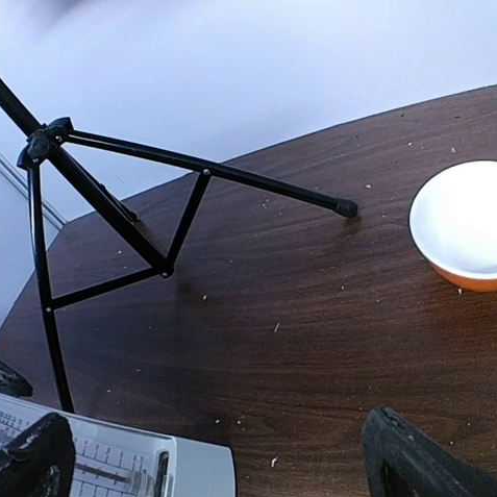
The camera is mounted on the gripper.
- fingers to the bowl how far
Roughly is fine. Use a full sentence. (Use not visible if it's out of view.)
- The distance separating the bowl from the fingertips is 0.27 m.
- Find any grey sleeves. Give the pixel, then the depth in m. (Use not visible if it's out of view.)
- not visible
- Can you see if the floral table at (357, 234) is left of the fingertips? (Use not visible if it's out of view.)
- not visible
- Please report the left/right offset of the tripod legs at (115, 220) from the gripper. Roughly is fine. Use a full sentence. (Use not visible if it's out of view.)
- The arm's lateral step to align the jaws with the tripod legs at (115, 220) is 0.11 m left.
